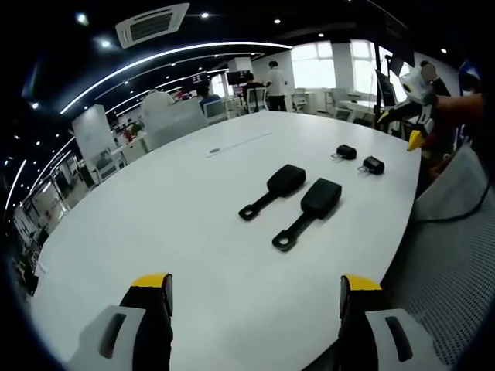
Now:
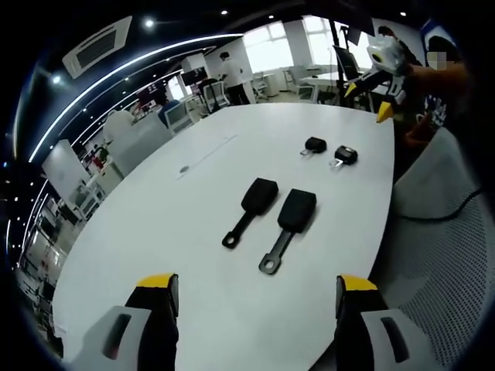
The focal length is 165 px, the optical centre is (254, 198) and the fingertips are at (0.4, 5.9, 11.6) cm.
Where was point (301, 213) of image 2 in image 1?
[325, 201]
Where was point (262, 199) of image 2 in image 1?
[289, 181]
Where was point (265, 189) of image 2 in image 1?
[293, 175]
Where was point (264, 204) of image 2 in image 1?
[289, 187]
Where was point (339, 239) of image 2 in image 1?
[358, 233]
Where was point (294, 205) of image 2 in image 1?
[319, 192]
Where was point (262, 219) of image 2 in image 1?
[284, 201]
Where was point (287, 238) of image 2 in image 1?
[306, 221]
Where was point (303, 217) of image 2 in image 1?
[326, 205]
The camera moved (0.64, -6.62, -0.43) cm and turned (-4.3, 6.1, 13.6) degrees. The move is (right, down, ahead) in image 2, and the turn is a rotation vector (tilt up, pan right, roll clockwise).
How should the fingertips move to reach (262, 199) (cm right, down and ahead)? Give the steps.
Same point in image 1: (289, 181)
Lens distortion: small
Without the rotation = (289, 181) rotated by (4.3, -6.1, -13.6) degrees = (265, 163)
Shift in y = 163 - 199 = -36 px
Pixels from centre = 163 - 198 = -35 px
Depth = (focal length · move down - pixels from centre · move ahead) / shift = (165 · (-6.62) - (-35) · (-0.43)) / (-36) = (-1092.3 - 15.05) / (-36) = -1107.35 / (-36) = 30.8 cm
Right of the camera = (x - centre x) · depth / focal length = (262 - 254) · 30.8 / 165 = 1.5 cm
Down from the camera = (y - centre y) · depth / focal length = (199 - 198) · 30.8 / 165 = 0.2 cm
From the fingertips = (right, down, depth) - fingertips = (1.5, 0.2, 30.8) - (0.4, 5.9, 11.6) = (1.1, -5.7, 19.2) cm
Between the fingers? no
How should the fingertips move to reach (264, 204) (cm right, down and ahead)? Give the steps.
Same point in image 1: (289, 187)
Lens distortion: small
Without the rotation = (289, 187) rotated by (4.3, -6.1, -13.6) degrees = (266, 169)
Shift in y = 169 - 204 = -35 px
Pixels from centre = 169 - 198 = -29 px
Depth = (focal length · move down - pixels from centre · move ahead) / shift = (165 · (-6.62) - (-29) · (-0.43)) / (-35) = (-1092.3 - 12.47) / (-35) = -1104.77 / (-35) = 31.6 cm
Right of the camera = (x - centre x) · depth / focal length = (264 - 254) · 31.6 / 165 = 1.9 cm
Down from the camera = (y - centre y) · depth / focal length = (204 - 198) · 31.6 / 165 = 1.1 cm
From the fingertips = (right, down, depth) - fingertips = (1.9, 1.1, 31.6) - (0.4, 5.9, 11.6) = (1.5, -4.8, 20.0) cm
Between the fingers? no
